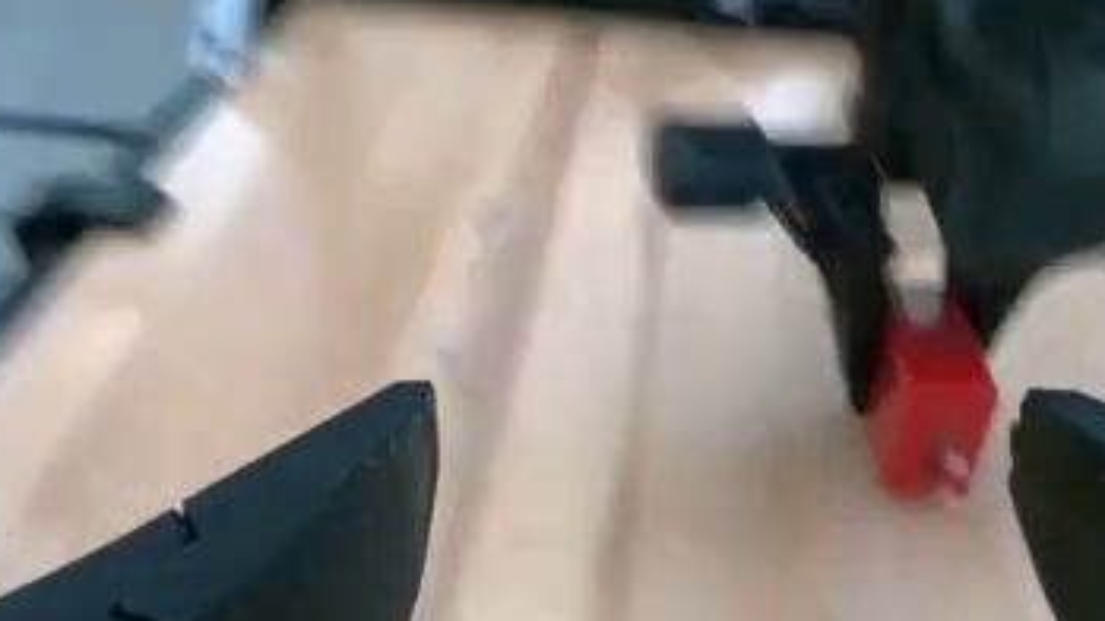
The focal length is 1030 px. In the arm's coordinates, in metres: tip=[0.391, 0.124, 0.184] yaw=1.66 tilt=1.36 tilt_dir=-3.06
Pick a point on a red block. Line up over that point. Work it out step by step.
Red block: at (935, 394)
Going straight down, the gripper lands: below the picture
Offset right in the picture ~ 0.086 m
Offset up in the picture ~ 0.153 m
Picture right, in the arm's axes = (cos(yaw), sin(yaw)) = (cos(1.66), sin(1.66)) = (-0.089, 0.996)
Picture up, in the arm's axes = (-sin(yaw), cos(yaw)) = (-0.996, -0.089)
Move = offset right * picture right + offset up * picture up = 0.086 * (-0.089, 0.996) + 0.153 * (-0.996, -0.089) = (-0.160, 0.072) m
Target = tip + move = (0.391, 0.124) + (-0.160, 0.072) = (0.231, 0.196) m
Length of the move = sqrt((-0.160)**2 + 0.072**2) = 0.175 m
Lined up before moving (within 0.02 m)? 0.175 >= 0.02, so no
